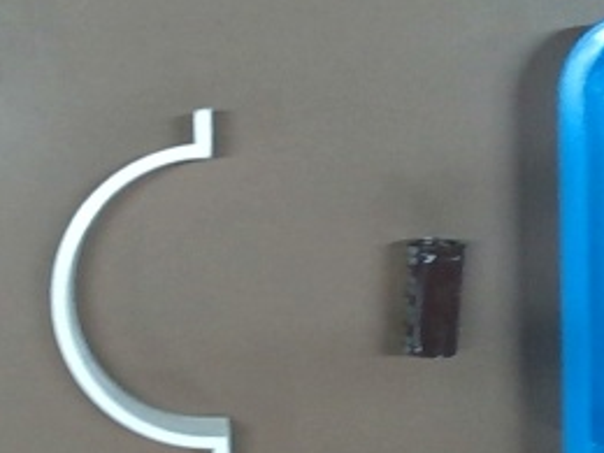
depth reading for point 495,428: 52.7 cm
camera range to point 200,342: 50.6 cm
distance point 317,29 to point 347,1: 2.1 cm
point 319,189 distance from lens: 50.3 cm
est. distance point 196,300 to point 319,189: 9.2 cm
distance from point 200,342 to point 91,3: 19.4 cm
